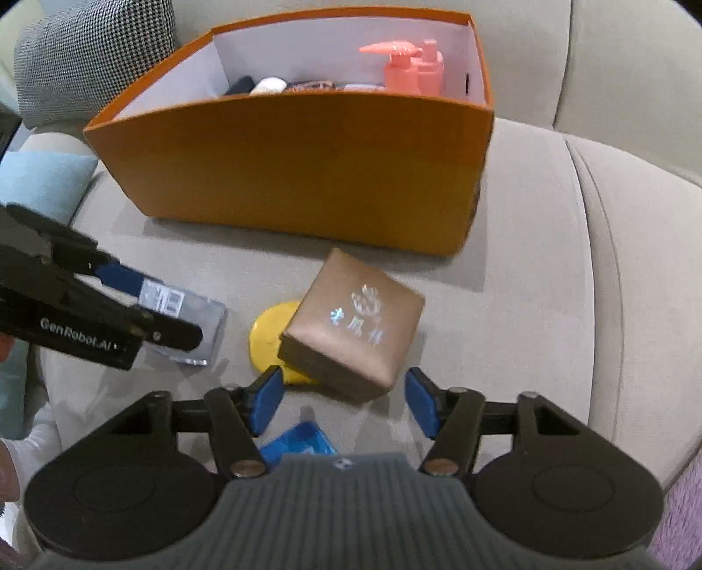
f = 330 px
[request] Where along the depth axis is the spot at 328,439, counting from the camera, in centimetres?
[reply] 19.3
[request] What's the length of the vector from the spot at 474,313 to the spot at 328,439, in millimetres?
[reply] 129
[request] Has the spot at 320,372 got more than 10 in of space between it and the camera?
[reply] no
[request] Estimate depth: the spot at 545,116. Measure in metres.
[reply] 0.312
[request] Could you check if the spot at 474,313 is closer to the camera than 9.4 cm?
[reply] no
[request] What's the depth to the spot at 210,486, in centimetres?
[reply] 4.9
